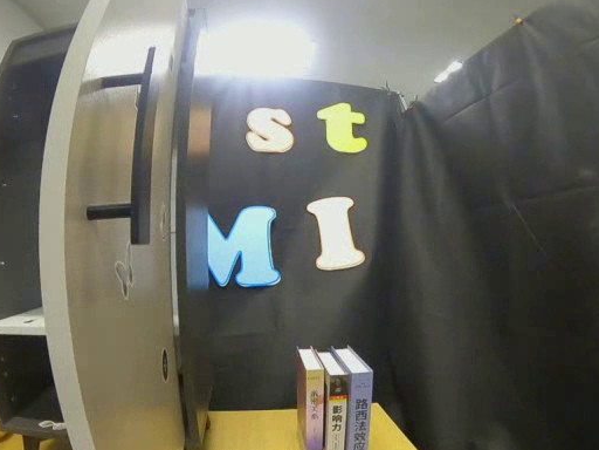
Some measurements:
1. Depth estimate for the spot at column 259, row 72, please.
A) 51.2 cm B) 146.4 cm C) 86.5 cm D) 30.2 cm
B) 146.4 cm
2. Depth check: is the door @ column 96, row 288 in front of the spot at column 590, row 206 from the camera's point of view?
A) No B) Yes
B) Yes
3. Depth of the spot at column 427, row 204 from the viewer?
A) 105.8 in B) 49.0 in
B) 49.0 in
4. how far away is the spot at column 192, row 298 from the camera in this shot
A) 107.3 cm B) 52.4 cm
B) 52.4 cm
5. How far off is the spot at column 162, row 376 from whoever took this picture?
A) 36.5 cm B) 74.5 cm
A) 36.5 cm
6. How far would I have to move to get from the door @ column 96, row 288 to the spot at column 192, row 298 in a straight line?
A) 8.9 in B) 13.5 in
B) 13.5 in
